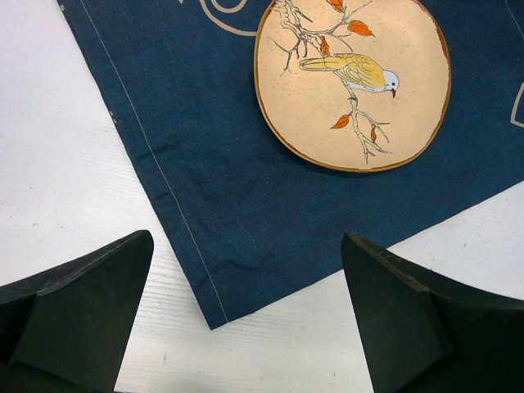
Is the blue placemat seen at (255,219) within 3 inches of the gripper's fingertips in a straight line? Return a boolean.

False

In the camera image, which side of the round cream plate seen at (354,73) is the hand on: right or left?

Left

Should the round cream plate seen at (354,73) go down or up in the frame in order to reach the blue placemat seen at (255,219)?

Down

